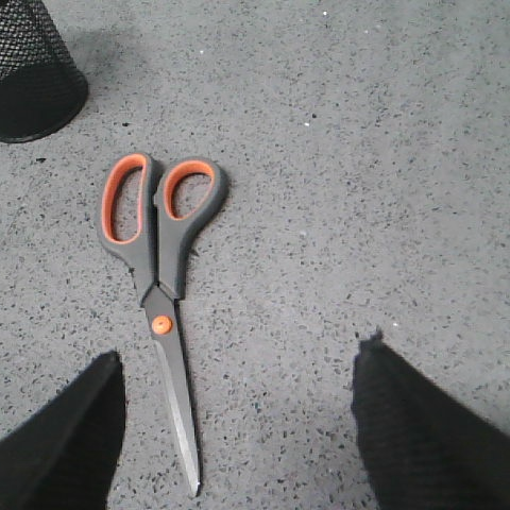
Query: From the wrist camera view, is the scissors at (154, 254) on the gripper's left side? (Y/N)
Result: Y.
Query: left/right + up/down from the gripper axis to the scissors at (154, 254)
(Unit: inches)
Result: Left 1.8 inches, down 1.4 inches.
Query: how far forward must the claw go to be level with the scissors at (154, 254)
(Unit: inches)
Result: Approx. 6.8 inches.
